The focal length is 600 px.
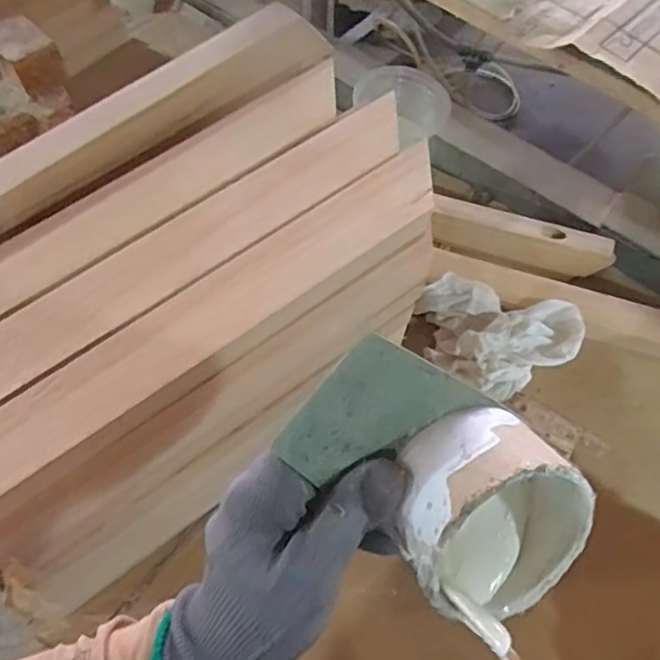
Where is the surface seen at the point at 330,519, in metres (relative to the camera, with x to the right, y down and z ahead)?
(0.000, 0.078, 0.246)

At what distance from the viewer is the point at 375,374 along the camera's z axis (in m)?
0.243

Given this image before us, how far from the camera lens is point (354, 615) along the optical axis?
56.4 cm

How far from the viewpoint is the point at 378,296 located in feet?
1.665

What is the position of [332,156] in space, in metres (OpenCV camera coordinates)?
(0.002, -0.137, 0.473)

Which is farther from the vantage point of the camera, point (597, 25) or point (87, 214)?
point (597, 25)

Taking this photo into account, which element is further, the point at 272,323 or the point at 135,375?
the point at 272,323

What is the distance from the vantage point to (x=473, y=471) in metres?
0.240

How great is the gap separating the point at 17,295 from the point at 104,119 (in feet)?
0.525

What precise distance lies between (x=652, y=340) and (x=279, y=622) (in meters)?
0.648

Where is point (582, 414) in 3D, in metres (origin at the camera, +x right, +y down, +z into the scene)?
(0.292, 0.098, 0.691)

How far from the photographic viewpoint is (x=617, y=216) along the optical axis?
79.4cm

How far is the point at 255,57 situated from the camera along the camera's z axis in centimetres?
51.2

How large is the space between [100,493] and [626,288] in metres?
0.697

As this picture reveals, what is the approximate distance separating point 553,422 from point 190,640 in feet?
1.203

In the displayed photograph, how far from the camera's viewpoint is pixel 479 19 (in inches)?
26.36

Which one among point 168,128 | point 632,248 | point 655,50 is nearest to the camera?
point 168,128

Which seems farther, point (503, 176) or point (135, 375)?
point (503, 176)

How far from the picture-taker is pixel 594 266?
2.470ft

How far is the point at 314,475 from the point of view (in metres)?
0.253

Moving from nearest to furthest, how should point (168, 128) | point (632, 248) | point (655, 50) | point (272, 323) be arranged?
point (272, 323), point (168, 128), point (655, 50), point (632, 248)

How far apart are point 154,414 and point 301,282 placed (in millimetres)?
130

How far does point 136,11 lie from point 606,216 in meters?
0.908
